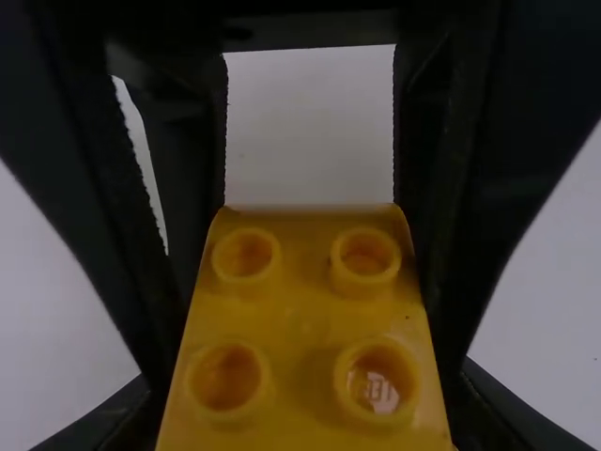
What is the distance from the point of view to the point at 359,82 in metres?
0.17

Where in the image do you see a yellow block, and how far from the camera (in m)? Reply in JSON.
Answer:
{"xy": [302, 315], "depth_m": 0.059}

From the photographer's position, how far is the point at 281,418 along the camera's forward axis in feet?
0.17

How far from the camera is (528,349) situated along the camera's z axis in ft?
0.34

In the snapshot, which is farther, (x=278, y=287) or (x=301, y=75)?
(x=301, y=75)

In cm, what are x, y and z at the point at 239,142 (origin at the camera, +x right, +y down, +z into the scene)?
(-2.8, -3.6, 15.2)

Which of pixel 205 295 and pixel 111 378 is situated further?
pixel 111 378

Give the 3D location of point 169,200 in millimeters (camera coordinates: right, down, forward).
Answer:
(-30, -6, 80)

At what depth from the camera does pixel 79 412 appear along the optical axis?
9.5cm

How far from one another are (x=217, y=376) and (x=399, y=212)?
0.144 feet

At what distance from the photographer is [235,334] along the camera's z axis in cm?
5.7

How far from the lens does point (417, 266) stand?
2.59 inches

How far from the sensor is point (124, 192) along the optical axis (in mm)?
51

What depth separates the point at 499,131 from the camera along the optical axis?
0.142ft

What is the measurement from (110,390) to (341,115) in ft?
0.43

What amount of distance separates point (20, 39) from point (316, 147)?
117 millimetres

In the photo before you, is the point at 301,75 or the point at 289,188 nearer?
the point at 289,188
